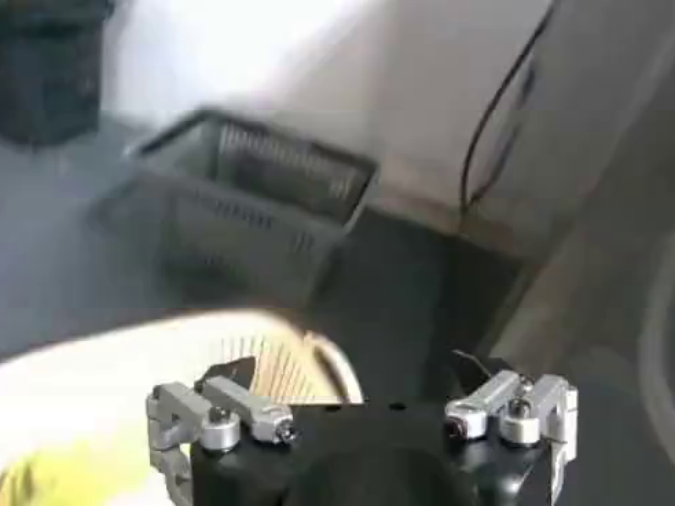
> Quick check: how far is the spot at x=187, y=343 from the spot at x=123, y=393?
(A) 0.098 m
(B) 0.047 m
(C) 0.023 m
(A)
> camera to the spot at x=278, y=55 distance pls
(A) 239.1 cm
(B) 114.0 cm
(B)
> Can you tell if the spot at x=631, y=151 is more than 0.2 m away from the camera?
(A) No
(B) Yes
(B)
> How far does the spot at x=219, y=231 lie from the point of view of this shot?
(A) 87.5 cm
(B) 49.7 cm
(A)
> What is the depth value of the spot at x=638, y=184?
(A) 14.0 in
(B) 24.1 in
(A)
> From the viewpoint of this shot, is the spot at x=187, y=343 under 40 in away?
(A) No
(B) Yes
(B)
